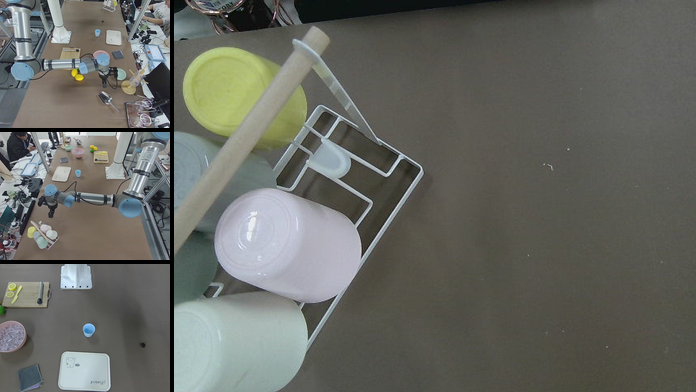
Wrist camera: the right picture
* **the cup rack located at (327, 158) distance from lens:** 23 cm.
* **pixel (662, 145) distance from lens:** 38 cm.
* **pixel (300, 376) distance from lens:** 36 cm.
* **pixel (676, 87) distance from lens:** 39 cm.
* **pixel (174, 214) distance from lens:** 22 cm.
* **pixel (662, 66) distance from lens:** 40 cm.
